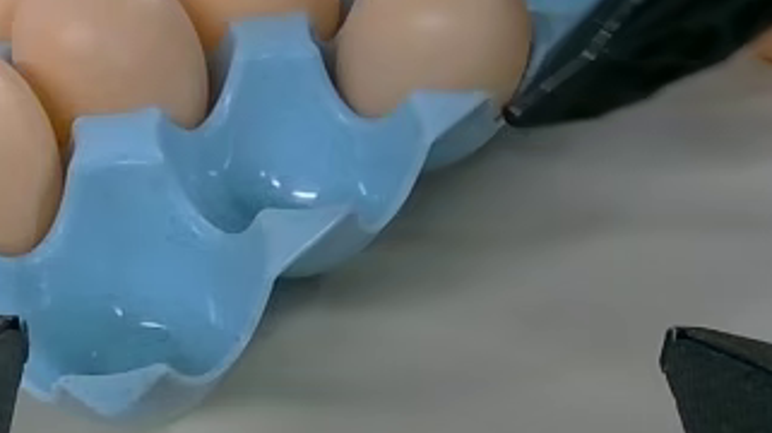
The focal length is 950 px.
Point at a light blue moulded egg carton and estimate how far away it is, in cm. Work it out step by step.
Position in the image: (140, 301)
Edge pixels: (112, 115), (199, 400)
Apparent size = sqrt((199 - 112)**2 + (400 - 115)**2) = 298 px
Physical size ~ 5.6 cm
Depth = focal length * physical size / apparent size = 950 * 5.6 / 298 = 17.9 cm
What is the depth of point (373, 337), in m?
0.197
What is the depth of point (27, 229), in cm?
17.8
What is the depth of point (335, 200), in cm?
19.2
